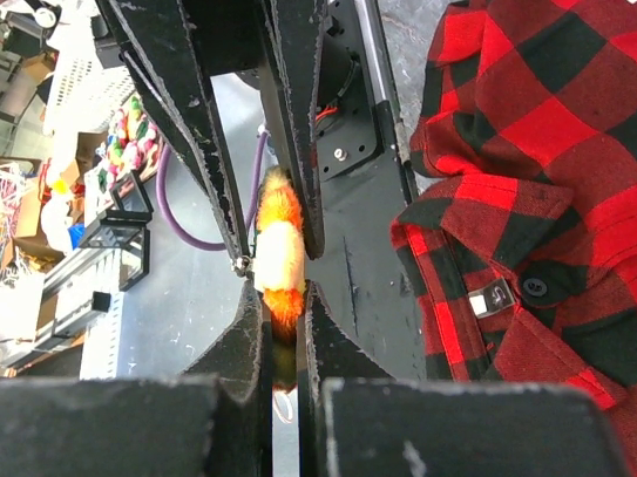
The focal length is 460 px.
(1) the depth at the spot at pixel x=258, y=250? (in centimeters) No need to be exact.
Solution: 13 centimeters
(2) What's the depth to the spot at pixel x=63, y=304? (in centimeters) No need to be exact.
Solution: 79 centimeters
(3) Need depth of the spot at pixel x=458, y=219 from the camera. (in centimeters) No need to be exact.
Solution: 27 centimeters
(4) Which is nearer to the camera, would you say: the spot at pixel x=17, y=436 or the spot at pixel x=624, y=314?
Solution: The spot at pixel x=17, y=436
(5) Guess how far the spot at pixel x=363, y=149 is from the lens. (in centimeters) No need to be exact.
Solution: 39 centimeters
